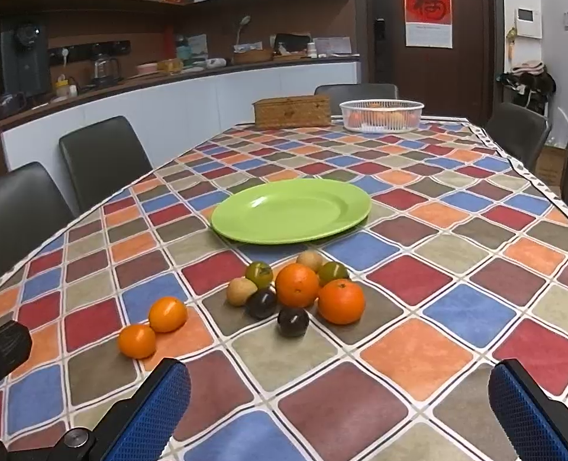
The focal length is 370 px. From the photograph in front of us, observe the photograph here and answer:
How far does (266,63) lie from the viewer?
2.11m

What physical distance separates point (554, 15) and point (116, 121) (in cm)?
244.6

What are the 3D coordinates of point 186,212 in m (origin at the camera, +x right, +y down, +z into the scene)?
(-0.161, -0.030, 0.584)

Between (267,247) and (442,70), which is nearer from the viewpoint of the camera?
(267,247)

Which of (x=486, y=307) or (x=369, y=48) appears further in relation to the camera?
(x=369, y=48)

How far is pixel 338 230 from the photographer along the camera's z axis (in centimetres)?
41.6

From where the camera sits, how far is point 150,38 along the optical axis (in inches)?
82.80

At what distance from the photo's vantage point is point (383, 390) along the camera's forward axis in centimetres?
22.9

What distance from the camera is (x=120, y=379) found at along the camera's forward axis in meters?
0.27

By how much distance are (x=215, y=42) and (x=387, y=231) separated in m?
2.42

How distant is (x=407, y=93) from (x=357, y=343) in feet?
8.15

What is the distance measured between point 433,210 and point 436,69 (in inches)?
87.90

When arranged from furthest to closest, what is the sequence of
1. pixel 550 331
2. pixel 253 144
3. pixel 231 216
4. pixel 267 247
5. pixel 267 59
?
1. pixel 267 59
2. pixel 253 144
3. pixel 231 216
4. pixel 267 247
5. pixel 550 331

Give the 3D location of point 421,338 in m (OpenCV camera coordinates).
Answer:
(0.109, 0.087, 0.269)

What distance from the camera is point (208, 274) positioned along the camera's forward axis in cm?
40.1

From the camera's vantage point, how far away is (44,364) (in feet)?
0.93

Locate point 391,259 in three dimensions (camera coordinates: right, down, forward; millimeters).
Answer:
(117, 31, 383)

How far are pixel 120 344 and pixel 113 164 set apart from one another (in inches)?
44.74

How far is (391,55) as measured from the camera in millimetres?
2276

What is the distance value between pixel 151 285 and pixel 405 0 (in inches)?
100.61

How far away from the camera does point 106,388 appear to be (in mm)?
258

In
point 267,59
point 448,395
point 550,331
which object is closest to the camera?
point 448,395

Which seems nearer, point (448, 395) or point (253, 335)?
point (448, 395)
